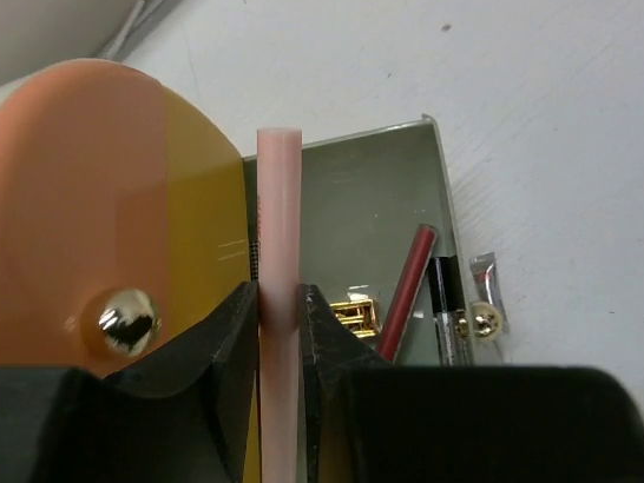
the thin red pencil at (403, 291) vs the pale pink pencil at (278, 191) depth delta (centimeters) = 14.5
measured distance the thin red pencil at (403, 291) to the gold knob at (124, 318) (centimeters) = 18.4
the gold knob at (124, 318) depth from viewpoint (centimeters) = 13.5
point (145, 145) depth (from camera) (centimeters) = 18.4
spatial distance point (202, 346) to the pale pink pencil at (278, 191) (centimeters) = 6.1
